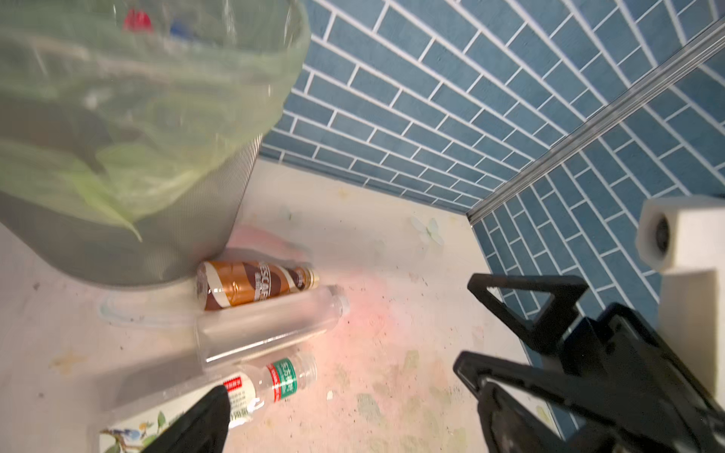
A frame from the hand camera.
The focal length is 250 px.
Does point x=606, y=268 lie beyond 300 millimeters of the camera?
yes

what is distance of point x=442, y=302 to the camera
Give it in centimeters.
57.2 centimeters

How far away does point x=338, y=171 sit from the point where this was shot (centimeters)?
61.6 centimeters

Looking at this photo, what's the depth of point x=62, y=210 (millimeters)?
161 millimeters

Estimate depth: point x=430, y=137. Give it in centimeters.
56.7 centimeters

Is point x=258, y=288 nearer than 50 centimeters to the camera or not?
yes

